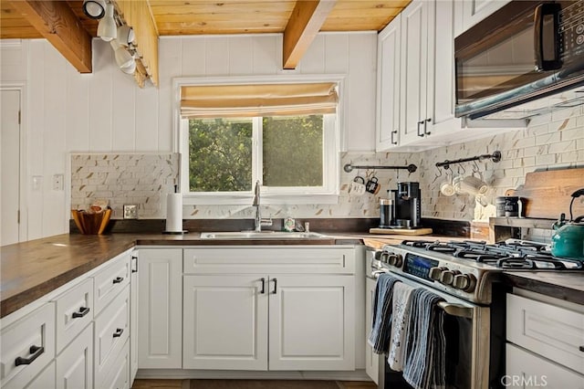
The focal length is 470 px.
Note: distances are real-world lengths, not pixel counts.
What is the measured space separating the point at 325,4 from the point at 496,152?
1.18 meters

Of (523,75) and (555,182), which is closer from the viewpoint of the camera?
(523,75)

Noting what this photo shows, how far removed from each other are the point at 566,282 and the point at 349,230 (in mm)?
2151

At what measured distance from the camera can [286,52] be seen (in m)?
3.25

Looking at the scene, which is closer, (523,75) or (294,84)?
(523,75)

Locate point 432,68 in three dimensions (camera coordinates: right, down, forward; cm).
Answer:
(74, -67, 247)

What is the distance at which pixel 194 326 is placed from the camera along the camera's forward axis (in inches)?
108

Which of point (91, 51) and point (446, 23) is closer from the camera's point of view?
point (446, 23)

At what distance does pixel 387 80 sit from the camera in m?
3.16

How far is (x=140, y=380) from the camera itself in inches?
111

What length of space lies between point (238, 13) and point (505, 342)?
247 centimetres

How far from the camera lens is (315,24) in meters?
2.60

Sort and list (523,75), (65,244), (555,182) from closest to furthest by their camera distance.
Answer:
(523,75), (555,182), (65,244)

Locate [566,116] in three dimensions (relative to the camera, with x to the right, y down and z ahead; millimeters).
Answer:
(1162, -331, 1977)

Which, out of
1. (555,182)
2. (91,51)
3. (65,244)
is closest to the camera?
(555,182)

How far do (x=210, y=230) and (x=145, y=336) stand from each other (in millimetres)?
871

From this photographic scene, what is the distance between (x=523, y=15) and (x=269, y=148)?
2110 mm

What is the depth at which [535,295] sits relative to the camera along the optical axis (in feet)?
4.37

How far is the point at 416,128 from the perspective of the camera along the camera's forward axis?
2.68 metres

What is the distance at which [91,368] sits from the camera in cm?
179

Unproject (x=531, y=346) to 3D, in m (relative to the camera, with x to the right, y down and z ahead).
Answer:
(0.68, 0.43, 1.32)

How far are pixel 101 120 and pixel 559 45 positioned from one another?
2880 mm

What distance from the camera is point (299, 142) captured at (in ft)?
11.4
